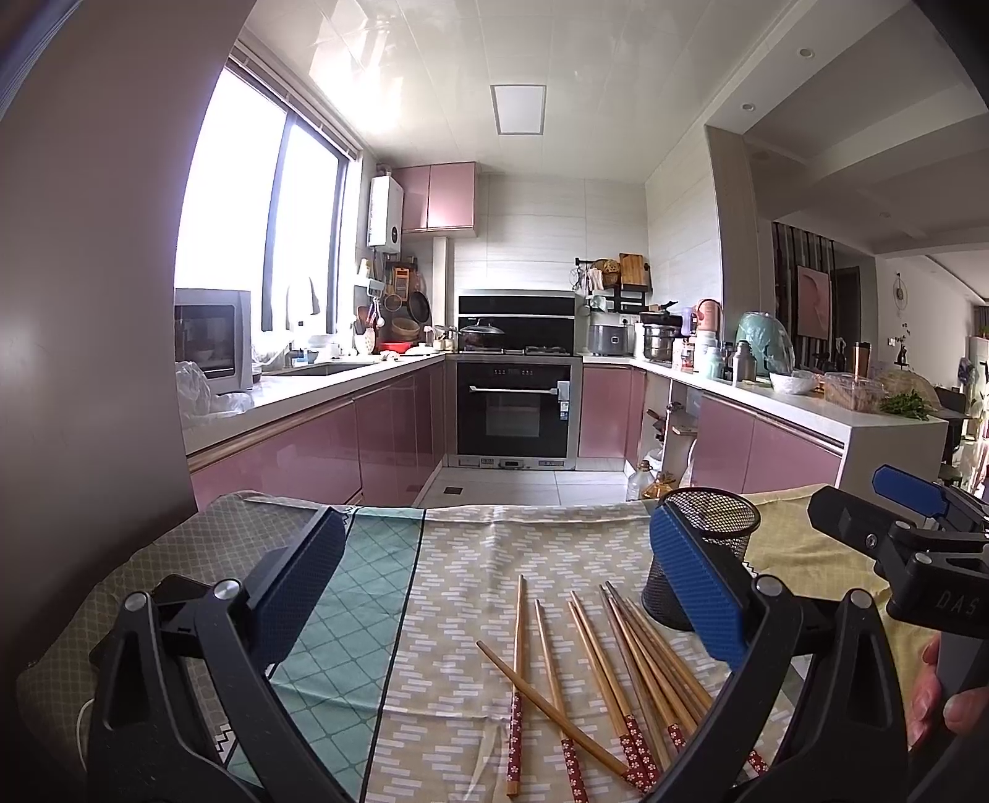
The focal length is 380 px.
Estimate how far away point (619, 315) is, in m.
2.831
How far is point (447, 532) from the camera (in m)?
0.398
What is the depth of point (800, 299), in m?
2.675
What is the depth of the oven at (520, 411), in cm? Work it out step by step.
Physical size ≈ 81.9 cm
Edge pixels: (456, 410), (579, 413)
Size in the image = √((579 - 456)² + (413 - 410)²) = 123 px
Depth = focal length · physical size / size in the image = 380 · 81.9 / 123 = 253.0 cm
